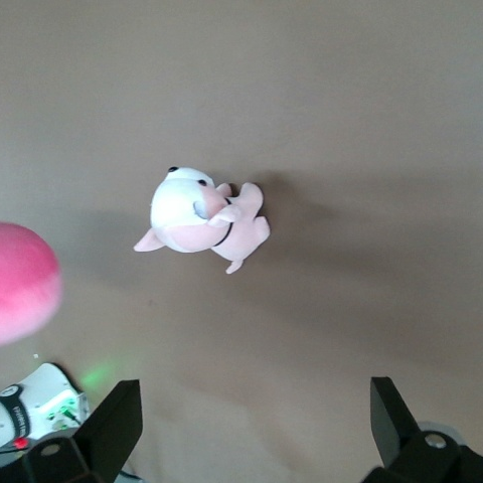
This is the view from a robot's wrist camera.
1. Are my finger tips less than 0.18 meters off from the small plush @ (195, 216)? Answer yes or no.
No.
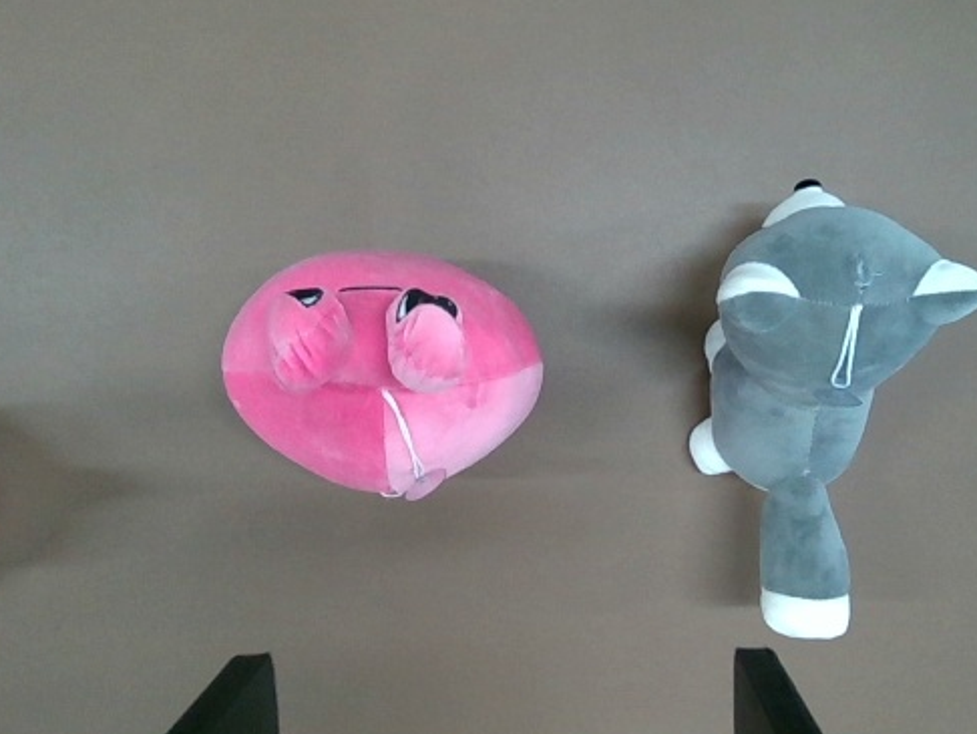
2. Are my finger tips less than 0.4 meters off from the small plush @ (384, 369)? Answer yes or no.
Yes.
